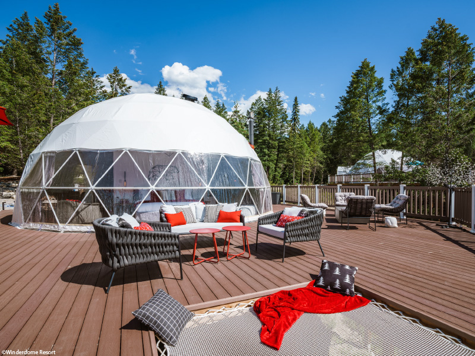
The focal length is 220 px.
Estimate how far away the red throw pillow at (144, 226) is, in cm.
397.3
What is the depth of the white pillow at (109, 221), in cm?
347.3
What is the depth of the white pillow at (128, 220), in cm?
401.6
